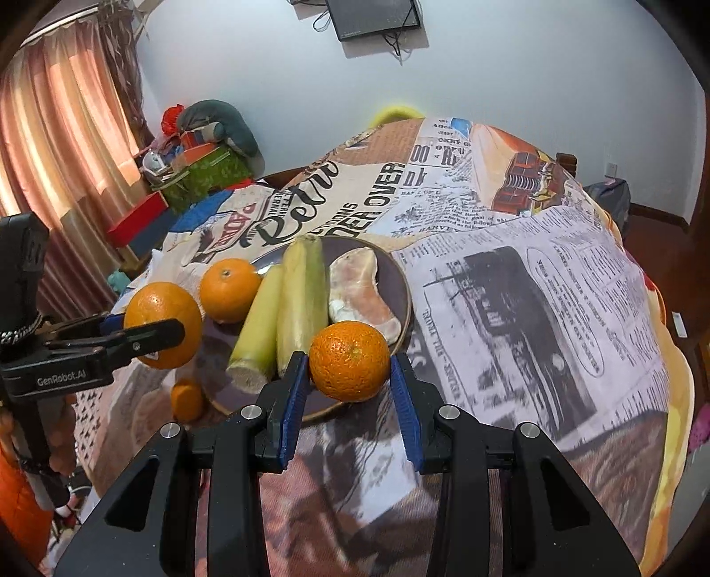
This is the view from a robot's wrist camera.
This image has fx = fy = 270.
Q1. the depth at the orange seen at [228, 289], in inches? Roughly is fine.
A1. ~9 in

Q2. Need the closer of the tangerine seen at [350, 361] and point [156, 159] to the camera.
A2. the tangerine seen at [350, 361]

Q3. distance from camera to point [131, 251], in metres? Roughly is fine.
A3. ~0.84 m

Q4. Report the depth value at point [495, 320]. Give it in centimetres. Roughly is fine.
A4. ~18 cm

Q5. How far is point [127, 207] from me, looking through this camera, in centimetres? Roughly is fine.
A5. ~127 cm

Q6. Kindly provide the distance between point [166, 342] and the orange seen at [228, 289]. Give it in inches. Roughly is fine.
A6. ~3 in

